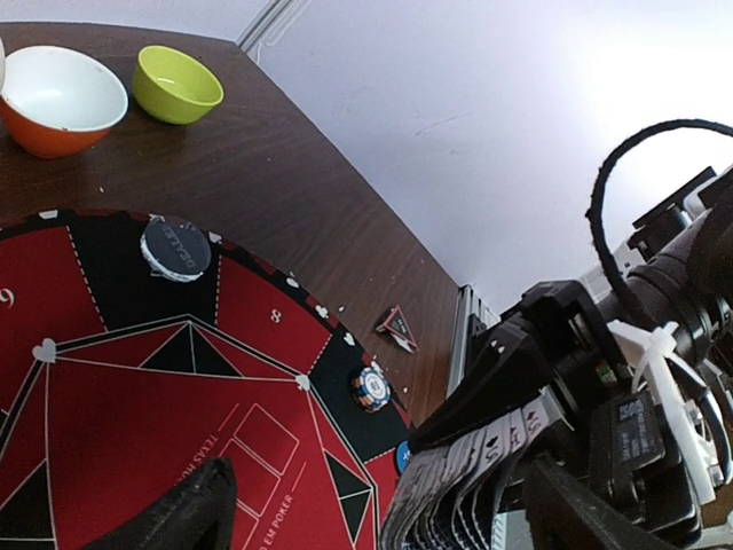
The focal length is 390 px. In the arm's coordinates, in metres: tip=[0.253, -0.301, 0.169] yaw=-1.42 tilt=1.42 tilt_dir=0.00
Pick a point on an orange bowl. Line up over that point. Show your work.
Orange bowl: at (62, 102)
Spot straight below the gripper: (183, 544)
Error right in the picture ≈ -0.261 m
Error up in the picture ≈ 0.234 m
Picture right, in the arm's axes = (cos(yaw), sin(yaw)) = (cos(-1.42), sin(-1.42)) = (0.150, -0.989)
Picture up, in the arm's axes = (-sin(yaw), cos(yaw)) = (0.989, 0.150)
Move = error right × picture right + error up × picture up = -0.261 × (0.150, -0.989) + 0.234 × (0.989, 0.150) = (0.192, 0.293) m
Goal = tip + move = (0.253, -0.301) + (0.192, 0.293) = (0.445, -0.008) m
Distance to move = √(0.192² + 0.293²) = 0.350 m
Lined up before moving (within 0.02 m)? 0.350 ≥ 0.02, so no
